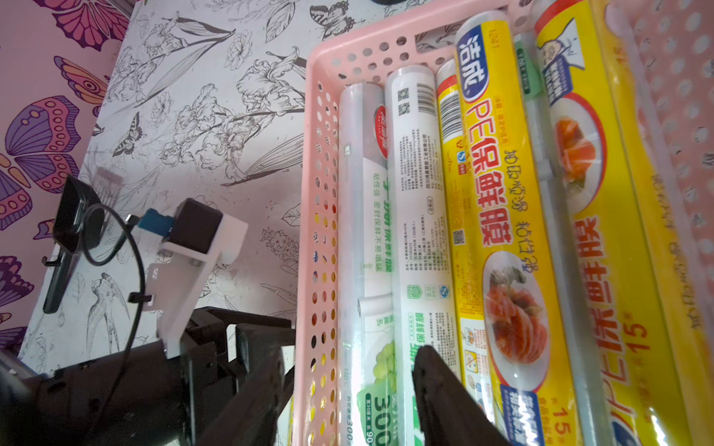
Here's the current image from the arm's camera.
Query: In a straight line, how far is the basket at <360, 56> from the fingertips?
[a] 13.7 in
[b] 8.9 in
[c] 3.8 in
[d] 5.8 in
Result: [b] 8.9 in
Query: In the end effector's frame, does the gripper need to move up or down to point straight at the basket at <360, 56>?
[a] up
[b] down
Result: [a] up
